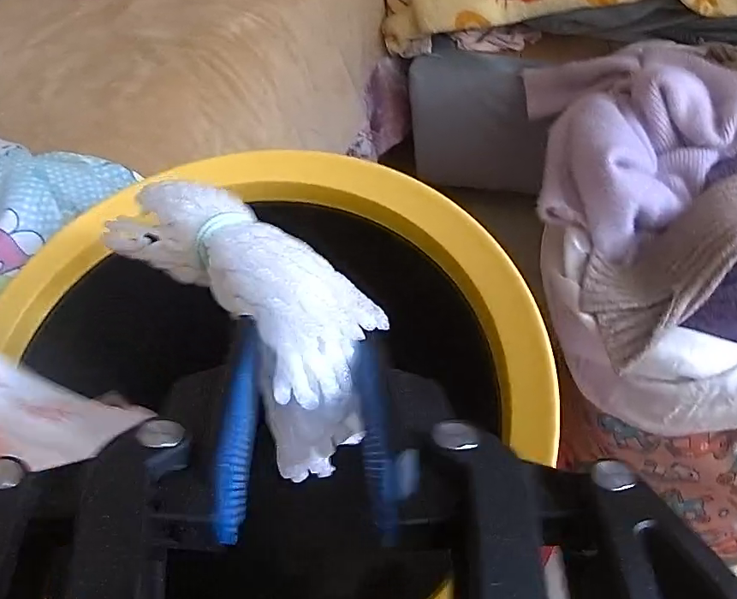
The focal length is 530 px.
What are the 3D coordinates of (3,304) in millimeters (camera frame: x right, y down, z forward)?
(-191, 10, 230)

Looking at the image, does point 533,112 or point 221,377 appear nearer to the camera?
point 221,377

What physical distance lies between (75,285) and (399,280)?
0.174 metres

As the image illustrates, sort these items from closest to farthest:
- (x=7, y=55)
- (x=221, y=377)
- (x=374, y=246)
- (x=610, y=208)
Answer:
(x=221, y=377) < (x=374, y=246) < (x=610, y=208) < (x=7, y=55)

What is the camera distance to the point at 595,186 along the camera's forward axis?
38.4cm

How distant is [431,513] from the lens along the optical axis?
7.4 cm

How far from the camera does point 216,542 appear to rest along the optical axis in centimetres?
6.9

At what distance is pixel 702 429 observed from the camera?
0.339 meters

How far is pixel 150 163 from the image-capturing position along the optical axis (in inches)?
14.29

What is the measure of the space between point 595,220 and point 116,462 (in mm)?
393

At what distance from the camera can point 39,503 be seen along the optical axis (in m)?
0.064

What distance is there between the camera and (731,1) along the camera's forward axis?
0.482 metres

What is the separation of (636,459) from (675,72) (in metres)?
0.344

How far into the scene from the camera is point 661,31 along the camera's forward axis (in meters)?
0.555

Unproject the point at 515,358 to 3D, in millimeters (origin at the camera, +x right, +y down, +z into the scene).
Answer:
(56, 24, 195)

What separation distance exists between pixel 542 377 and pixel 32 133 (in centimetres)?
45.3

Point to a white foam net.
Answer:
[284,293]

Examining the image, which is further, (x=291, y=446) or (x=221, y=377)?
(x=291, y=446)
